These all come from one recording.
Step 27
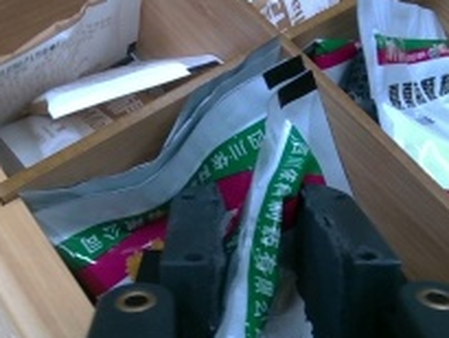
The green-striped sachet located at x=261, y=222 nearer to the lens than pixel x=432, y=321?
no
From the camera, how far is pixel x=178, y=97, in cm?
about 10.0 centimeters
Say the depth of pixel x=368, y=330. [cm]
about 7.1 centimeters
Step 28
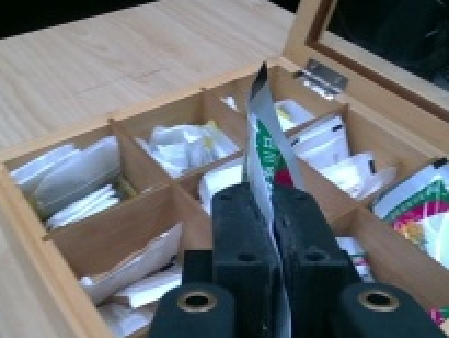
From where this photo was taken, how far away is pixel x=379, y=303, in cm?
about 7.1 centimeters
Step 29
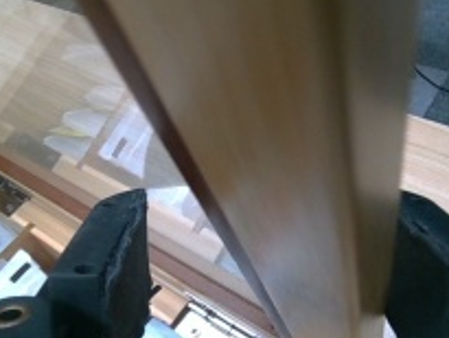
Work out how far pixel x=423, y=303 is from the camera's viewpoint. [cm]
about 7.9 centimeters
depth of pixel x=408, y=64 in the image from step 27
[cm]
about 13.6 centimeters
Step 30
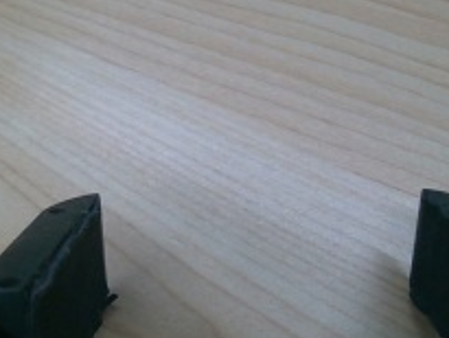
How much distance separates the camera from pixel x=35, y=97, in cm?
about 13.5 centimeters
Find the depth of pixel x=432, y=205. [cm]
about 8.2 centimeters
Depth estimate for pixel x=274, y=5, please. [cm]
about 15.5 centimeters
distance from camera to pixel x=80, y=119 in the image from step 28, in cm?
about 42.4 centimeters
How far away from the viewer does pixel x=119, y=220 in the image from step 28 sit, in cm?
about 24.3 centimeters
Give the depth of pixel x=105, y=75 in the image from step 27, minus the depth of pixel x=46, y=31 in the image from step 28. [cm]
-41.8 centimeters
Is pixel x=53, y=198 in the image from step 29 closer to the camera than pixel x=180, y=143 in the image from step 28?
yes
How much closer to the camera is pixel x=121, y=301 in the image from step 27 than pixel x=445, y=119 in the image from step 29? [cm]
111.6 centimeters
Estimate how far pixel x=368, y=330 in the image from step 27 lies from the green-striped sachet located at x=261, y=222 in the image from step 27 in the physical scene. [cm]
about 2.5 centimeters
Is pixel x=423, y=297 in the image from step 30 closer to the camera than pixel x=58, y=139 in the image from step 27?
yes
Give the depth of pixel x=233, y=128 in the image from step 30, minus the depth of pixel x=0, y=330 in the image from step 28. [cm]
-13.7 centimeters
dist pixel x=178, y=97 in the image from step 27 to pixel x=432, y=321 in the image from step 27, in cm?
about 6.4 centimeters
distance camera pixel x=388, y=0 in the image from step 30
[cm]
about 15.5 centimeters
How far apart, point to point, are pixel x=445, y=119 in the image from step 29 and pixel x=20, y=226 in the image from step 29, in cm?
about 116.8 centimeters
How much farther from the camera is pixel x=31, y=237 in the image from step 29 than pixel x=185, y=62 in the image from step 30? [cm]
6.4 centimeters
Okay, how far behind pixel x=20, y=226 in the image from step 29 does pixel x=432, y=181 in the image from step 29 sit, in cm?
about 6.7 centimeters
